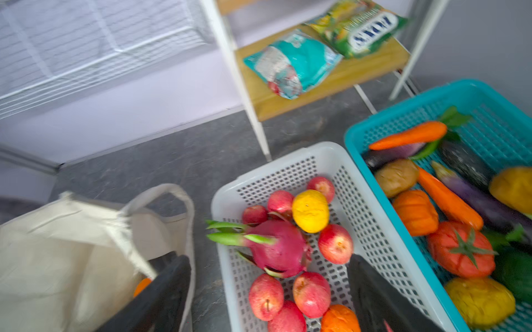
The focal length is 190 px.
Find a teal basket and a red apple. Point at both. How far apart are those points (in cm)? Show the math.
Teal basket: at (409, 108), depth: about 34.5 cm
Red apple: at (335, 244), depth: about 31.6 cm
Difference across the image: about 26.7 cm
Depth difference = 34.5 - 31.6 = 2.9 cm
Distance = sqrt(difference across the image^2 + depth difference^2) = sqrt(26.7^2 + 2.9^2) = 26.9 cm
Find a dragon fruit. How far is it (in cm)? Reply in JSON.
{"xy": [278, 248], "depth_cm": 29.8}
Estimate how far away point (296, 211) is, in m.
0.329
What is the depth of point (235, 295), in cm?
28.1
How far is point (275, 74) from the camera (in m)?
0.319
